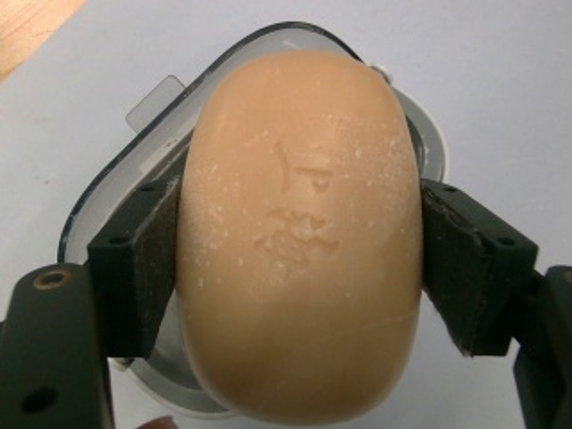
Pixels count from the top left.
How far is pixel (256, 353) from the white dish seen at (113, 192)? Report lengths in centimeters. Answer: 6.6 centimeters
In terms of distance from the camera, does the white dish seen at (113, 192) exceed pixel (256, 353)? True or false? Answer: True
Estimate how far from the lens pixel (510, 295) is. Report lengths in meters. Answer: 0.077 meters
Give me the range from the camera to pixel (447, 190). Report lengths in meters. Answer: 0.102 meters
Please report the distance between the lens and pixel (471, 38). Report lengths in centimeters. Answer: 19.5 centimeters
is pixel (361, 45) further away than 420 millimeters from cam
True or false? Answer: False
